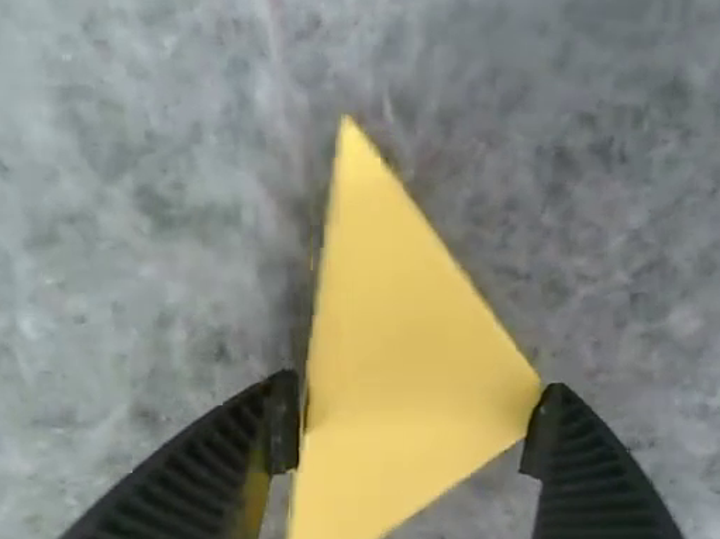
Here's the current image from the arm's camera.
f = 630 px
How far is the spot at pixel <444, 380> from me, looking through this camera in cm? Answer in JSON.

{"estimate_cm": 11.5}

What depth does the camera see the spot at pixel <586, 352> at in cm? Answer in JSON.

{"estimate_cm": 12.6}

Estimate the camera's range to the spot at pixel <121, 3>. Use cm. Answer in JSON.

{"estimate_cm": 10.4}

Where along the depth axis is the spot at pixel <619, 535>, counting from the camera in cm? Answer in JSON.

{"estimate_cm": 8.6}

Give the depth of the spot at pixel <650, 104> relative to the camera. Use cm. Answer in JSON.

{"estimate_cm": 11.1}

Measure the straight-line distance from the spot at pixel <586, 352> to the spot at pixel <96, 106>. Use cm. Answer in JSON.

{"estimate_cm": 10.2}

